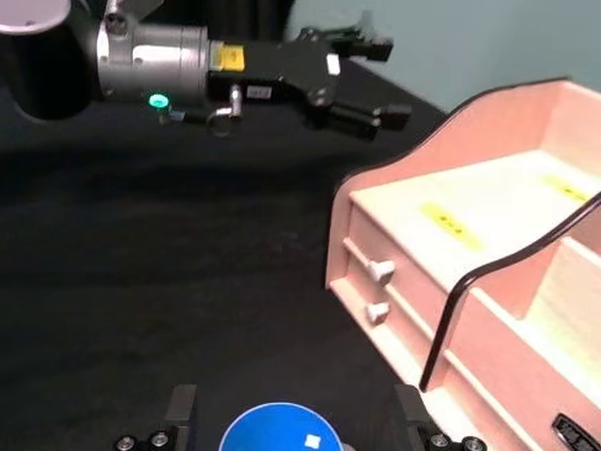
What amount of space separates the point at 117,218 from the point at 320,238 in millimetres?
183

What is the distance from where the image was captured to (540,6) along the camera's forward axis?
52.3cm

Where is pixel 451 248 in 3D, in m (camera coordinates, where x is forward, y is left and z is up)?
(0.279, -0.085, -0.013)

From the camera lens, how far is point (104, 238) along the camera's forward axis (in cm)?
40.4

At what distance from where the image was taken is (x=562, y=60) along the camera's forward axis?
51.4 cm

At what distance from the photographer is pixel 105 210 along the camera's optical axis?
43.8 cm

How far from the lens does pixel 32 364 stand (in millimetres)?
296

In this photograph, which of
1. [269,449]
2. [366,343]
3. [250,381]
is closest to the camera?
[269,449]

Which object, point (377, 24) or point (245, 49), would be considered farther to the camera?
point (377, 24)

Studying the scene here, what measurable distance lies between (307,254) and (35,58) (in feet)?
0.792

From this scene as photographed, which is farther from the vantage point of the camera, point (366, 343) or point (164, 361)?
point (366, 343)

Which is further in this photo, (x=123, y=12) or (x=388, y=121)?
(x=388, y=121)

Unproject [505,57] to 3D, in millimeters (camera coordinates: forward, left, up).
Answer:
(574, -234, 192)

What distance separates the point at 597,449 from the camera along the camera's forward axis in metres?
0.193

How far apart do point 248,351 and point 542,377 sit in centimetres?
17.4

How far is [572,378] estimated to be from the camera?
0.200 metres

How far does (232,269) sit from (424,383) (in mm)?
169

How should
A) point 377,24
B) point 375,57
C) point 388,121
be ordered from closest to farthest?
point 388,121 < point 375,57 < point 377,24

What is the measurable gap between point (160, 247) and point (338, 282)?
0.151 m

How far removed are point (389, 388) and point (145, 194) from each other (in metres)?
0.293

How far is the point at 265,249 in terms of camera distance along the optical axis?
404mm

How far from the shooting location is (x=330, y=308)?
1.154 ft

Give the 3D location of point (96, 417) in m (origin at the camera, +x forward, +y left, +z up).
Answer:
(0.269, 0.118, -0.111)
